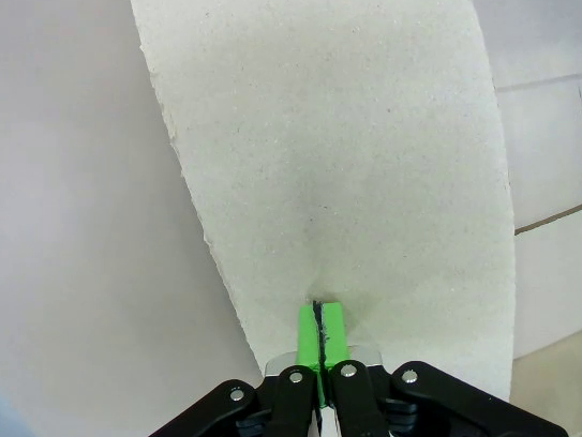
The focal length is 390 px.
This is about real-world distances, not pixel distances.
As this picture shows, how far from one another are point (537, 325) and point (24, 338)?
0.435 m

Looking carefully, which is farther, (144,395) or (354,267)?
(144,395)

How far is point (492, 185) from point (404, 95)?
0.152 feet

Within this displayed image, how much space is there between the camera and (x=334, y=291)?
0.143 m

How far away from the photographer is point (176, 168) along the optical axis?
0.217 m

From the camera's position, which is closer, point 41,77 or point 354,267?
point 354,267

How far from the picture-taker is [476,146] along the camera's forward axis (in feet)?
0.406

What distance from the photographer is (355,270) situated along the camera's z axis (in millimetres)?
140

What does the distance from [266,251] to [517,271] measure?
0.229 m

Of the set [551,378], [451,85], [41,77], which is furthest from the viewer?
[551,378]

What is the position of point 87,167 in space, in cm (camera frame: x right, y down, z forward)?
(-12.1, -3.0, 21.0)

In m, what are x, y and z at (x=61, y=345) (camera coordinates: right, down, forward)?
(-0.173, 0.097, 0.249)

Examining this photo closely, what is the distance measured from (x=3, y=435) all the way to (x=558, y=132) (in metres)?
0.579

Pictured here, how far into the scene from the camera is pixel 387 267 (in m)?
0.139

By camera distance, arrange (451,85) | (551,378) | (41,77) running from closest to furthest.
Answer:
1. (451,85)
2. (41,77)
3. (551,378)

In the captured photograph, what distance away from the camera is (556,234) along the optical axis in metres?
0.266

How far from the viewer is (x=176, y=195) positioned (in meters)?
0.222

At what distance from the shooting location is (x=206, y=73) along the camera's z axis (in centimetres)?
11.9

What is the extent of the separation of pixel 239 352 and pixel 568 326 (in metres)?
0.303

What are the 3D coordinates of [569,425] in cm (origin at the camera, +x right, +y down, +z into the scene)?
(21.0, 15.5, 20.8)

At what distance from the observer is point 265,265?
14.2 centimetres

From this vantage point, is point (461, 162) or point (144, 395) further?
point (144, 395)

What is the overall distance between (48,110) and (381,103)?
0.626 ft
